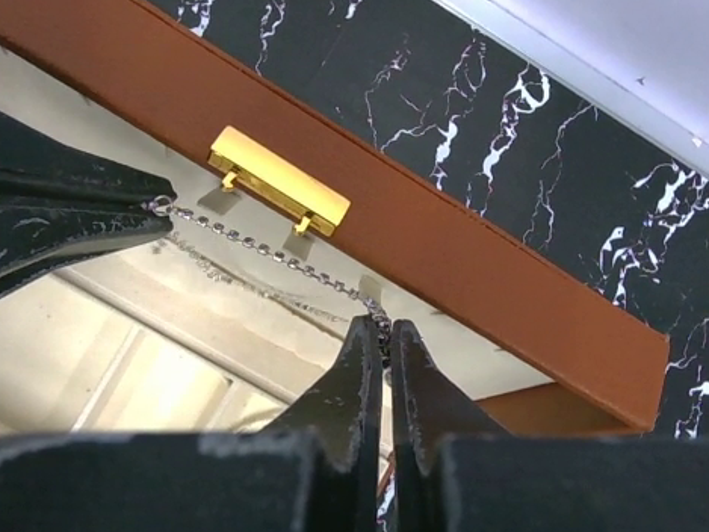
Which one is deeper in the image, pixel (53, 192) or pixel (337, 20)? pixel (337, 20)
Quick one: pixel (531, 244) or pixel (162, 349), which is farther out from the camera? pixel (531, 244)
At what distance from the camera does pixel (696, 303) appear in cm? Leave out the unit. 41.3
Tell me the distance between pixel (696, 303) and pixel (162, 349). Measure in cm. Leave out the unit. 36.3
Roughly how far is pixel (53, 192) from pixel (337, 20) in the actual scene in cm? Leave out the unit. 29.8
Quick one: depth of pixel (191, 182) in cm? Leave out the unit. 17.4
